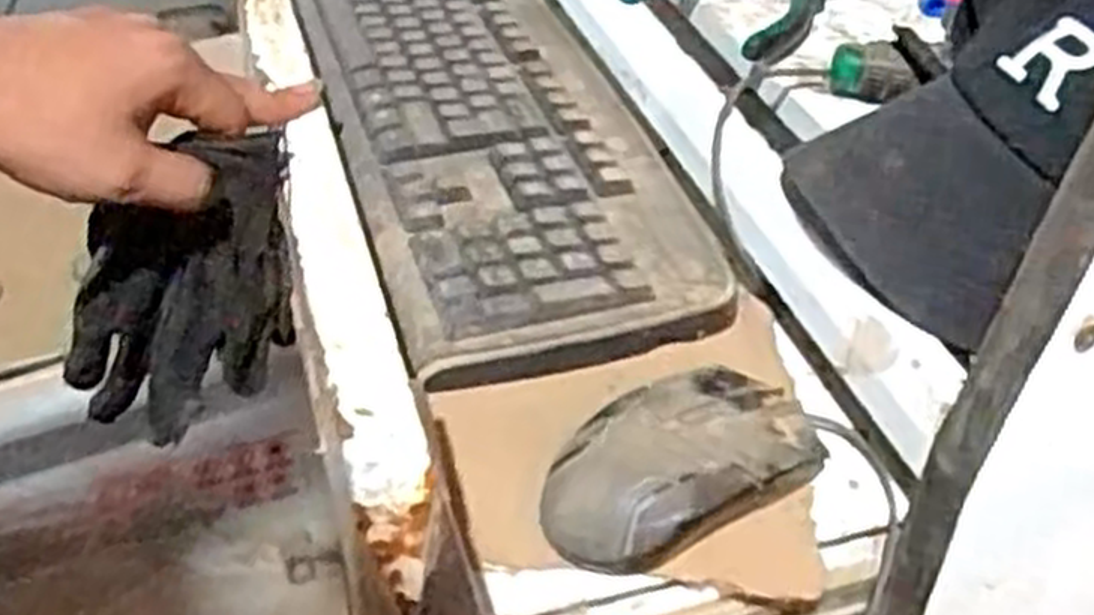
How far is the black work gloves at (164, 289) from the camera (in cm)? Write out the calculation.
Edges: (179, 136), (177, 444)
True span ≈ 14.9 cm
Span in pixels = √((179 - 177)² + (444 - 136)²) = 308 px
Focal length ≈ 1150 px
Distance from the camera = focal length × true span / span in pixels = 1150 × 14.9 / 308 = 55.6 cm
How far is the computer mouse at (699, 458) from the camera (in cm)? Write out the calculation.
Edges: (545, 539), (797, 402)
True span ≈ 10.8 cm
Span in pixels = √((797 - 545)² + (539 - 402)²) = 287 px
Distance from the camera = focal length × true span / span in pixels = 1150 × 10.8 / 287 = 43.3 cm
